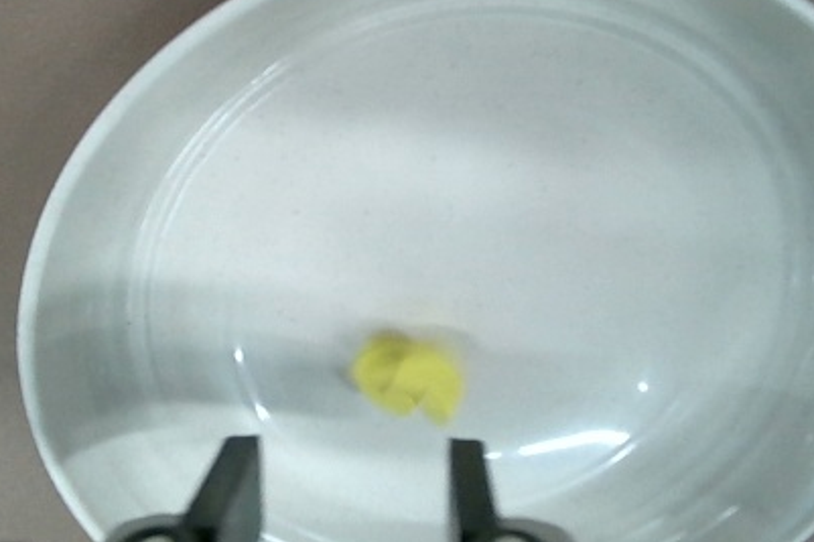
If the hand sits mid-frame, which side of it, right or left, has more room to spare because of the beige plate at (731, 114)?
Answer: left
To drag the beige plate at (731, 114) toward the middle of the image, which side of it do you hold, right or left?
Answer: left
